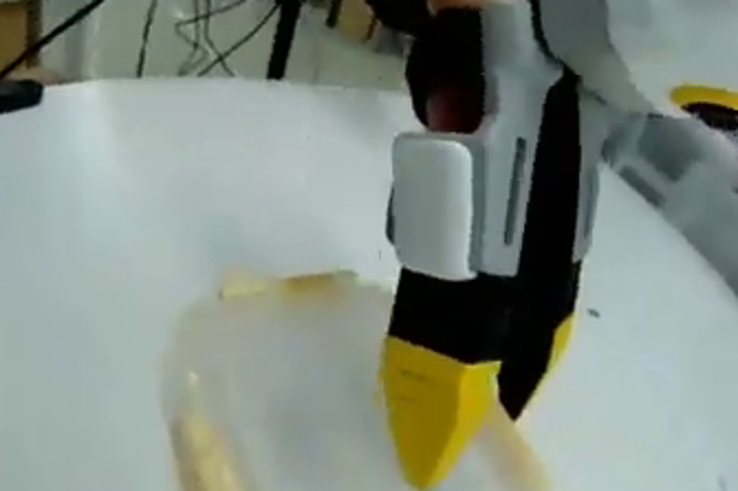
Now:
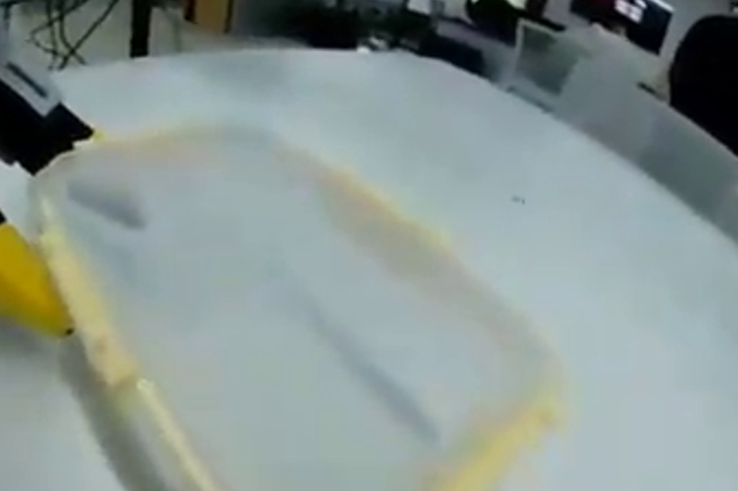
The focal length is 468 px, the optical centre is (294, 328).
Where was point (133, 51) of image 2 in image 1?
[271, 70]
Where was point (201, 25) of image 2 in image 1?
[342, 32]
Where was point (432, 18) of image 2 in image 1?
hidden
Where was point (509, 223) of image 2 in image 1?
[579, 335]
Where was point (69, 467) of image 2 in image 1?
[155, 479]
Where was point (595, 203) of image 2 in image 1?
[670, 323]
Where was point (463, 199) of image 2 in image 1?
hidden
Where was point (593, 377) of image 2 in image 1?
out of view
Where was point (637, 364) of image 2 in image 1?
out of view
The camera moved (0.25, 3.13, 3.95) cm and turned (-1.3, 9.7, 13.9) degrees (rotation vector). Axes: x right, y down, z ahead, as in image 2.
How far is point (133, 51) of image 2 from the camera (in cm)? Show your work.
In image 1: (271, 70)
Lens distortion: too large to triangulate
Estimated depth ≈ 71.2 cm
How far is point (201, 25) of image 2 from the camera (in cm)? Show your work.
In image 1: (342, 32)
Lens distortion: too large to triangulate
Estimated depth ≈ 423.6 cm
